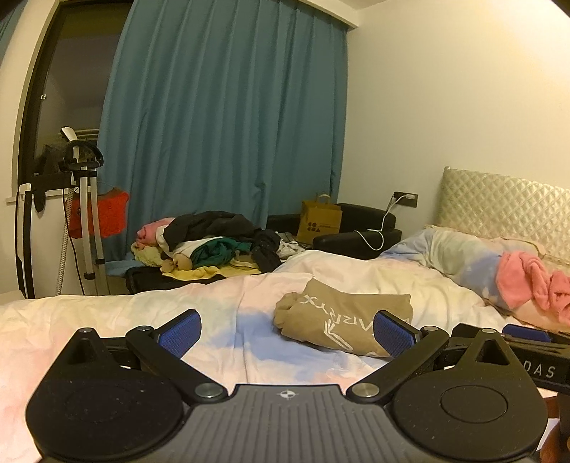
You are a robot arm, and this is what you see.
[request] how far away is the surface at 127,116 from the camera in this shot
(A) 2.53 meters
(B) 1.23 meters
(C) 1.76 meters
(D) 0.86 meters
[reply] B
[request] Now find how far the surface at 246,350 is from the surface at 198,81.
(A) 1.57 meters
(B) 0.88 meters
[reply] A
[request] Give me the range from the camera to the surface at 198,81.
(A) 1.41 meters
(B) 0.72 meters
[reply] A
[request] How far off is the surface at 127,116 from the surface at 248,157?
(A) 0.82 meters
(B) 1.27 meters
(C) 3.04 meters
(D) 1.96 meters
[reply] A
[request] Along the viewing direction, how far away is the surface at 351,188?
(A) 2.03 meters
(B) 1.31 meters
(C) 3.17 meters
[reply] A
